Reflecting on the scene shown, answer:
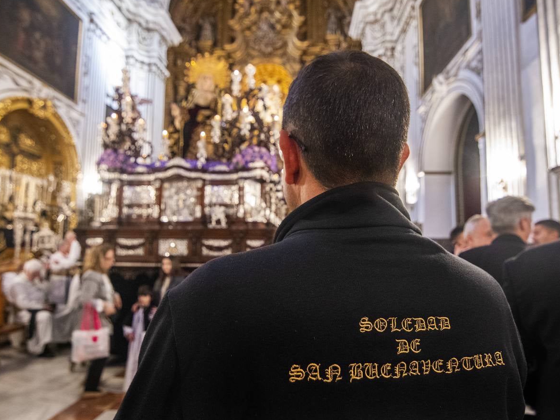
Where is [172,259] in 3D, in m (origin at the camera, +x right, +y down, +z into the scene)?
(-1.54, 0.70, 5.81)

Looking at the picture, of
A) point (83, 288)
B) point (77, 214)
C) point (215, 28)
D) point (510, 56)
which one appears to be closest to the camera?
point (83, 288)

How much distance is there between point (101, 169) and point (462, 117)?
8658 millimetres

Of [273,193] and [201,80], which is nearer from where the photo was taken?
[273,193]

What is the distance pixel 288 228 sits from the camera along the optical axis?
3.11ft

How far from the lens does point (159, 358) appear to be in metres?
0.78

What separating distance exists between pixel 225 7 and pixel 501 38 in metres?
15.1

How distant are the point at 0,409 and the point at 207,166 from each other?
5.30 m

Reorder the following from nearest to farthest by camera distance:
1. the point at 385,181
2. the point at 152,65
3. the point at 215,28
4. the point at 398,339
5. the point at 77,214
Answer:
the point at 398,339 < the point at 385,181 < the point at 77,214 < the point at 152,65 < the point at 215,28

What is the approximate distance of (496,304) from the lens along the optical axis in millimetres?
931

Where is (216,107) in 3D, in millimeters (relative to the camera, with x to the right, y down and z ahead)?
(-2790, -4483, 17736)

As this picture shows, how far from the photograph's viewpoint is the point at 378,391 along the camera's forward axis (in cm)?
78

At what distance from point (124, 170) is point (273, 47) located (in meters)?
12.0

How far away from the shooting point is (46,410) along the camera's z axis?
4.26m

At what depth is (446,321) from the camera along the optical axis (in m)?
0.84

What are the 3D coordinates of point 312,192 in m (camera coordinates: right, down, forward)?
(0.08, -0.04, 0.97)

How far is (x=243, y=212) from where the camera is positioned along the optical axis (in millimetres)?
8048

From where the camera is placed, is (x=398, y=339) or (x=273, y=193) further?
(x=273, y=193)

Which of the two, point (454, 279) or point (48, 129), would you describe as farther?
point (48, 129)

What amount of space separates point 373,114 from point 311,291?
1.37 feet

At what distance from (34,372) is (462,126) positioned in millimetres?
10406

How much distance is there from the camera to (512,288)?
6.96ft

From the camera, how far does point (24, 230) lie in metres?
9.94
